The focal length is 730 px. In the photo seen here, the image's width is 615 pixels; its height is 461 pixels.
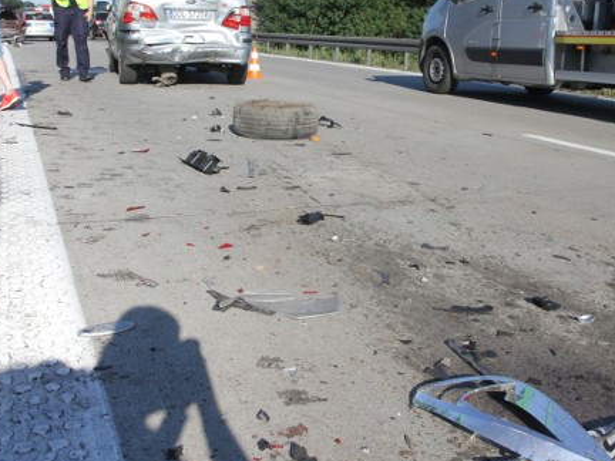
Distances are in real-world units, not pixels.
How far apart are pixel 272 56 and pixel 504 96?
1618 cm

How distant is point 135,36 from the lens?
1101 centimetres

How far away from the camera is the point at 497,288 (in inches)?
141

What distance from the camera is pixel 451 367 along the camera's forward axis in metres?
2.78

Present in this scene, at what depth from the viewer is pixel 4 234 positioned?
4.19m

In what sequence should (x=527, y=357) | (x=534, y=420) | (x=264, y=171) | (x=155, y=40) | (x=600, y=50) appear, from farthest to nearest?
(x=155, y=40) > (x=600, y=50) > (x=264, y=171) > (x=527, y=357) > (x=534, y=420)

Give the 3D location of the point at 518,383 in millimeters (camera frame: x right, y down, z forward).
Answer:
(750, 542, 2589)

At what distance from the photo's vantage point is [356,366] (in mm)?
2784

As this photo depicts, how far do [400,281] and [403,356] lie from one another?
2.71 ft

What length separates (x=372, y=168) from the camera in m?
6.14

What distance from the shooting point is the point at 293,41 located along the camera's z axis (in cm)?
2786

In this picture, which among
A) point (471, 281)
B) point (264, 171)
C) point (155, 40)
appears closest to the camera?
point (471, 281)

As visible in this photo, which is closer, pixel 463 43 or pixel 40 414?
pixel 40 414

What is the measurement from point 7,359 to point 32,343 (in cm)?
13

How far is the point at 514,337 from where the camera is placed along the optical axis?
3.05 m

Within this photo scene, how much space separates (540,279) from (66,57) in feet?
35.3

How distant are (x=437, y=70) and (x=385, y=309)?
31.5 feet

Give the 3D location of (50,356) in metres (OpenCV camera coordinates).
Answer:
(-0.97, 0.48, 2.79)

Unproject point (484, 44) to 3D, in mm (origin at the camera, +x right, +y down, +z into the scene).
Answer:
(2633, -2758, 10687)

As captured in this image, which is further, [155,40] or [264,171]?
[155,40]

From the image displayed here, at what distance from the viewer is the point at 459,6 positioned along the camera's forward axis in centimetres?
1127

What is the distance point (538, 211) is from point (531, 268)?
46.6 inches

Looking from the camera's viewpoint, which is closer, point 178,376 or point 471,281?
point 178,376
